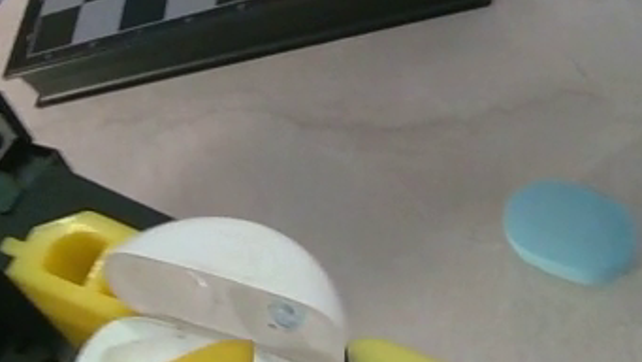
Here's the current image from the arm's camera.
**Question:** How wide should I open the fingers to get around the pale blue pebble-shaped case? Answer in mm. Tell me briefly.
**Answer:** My estimate is 43 millimeters.

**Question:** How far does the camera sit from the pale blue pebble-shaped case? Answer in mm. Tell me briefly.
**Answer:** Estimated at 344 millimeters.

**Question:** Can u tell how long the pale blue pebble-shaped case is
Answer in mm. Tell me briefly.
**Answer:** About 60 millimeters, I think.

